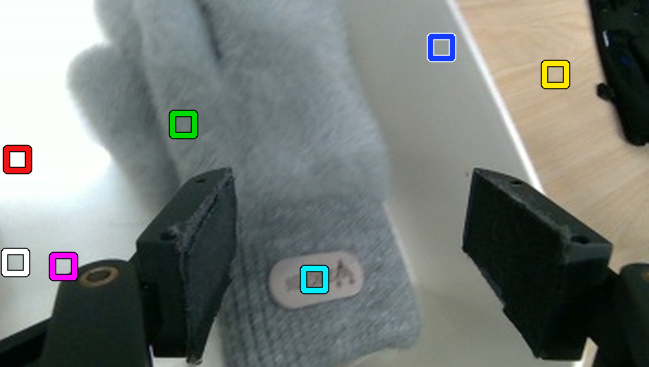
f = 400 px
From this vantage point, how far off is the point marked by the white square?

approximately 165 millimeters

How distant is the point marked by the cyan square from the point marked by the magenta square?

approximately 115 millimeters

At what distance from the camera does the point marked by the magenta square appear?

approximately 172 millimeters

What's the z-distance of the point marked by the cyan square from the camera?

approximately 137 millimeters

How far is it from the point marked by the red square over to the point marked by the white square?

approximately 45 millimeters

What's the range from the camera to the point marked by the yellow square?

approximately 341 millimeters

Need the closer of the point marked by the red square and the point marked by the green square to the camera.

the point marked by the green square

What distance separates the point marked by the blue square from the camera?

approximately 175 millimeters

